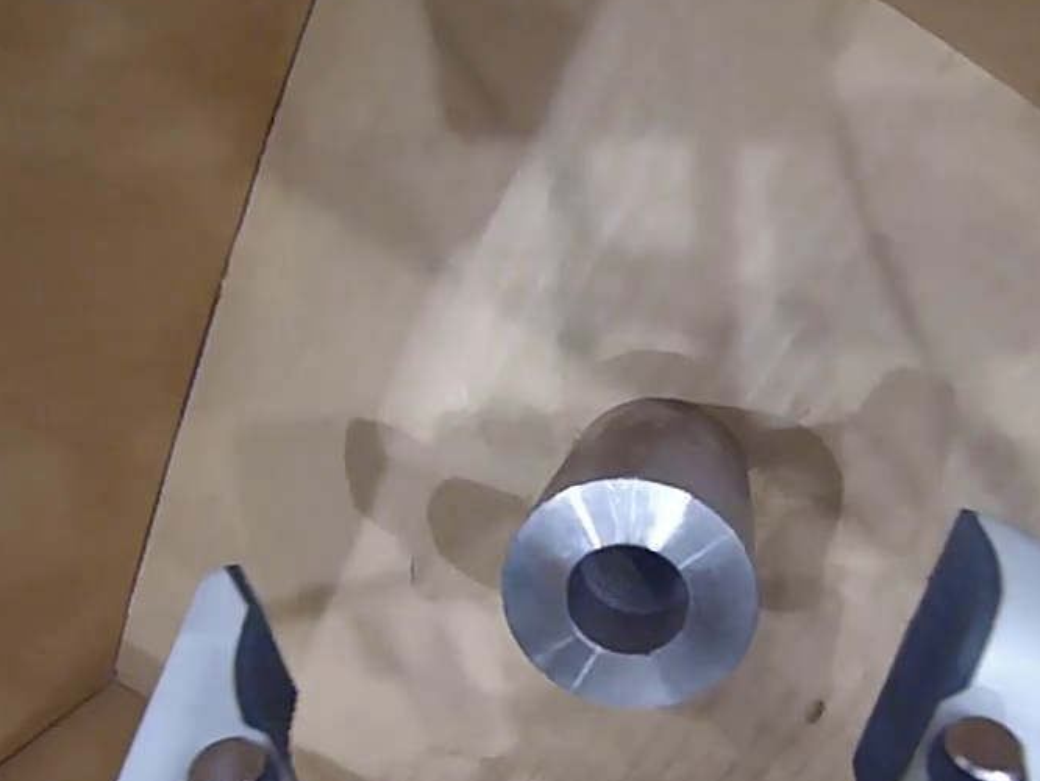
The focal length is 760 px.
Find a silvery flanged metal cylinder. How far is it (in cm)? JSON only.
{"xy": [626, 581], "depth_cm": 12.6}
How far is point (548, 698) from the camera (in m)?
0.186
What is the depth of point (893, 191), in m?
0.135
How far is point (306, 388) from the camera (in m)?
0.166
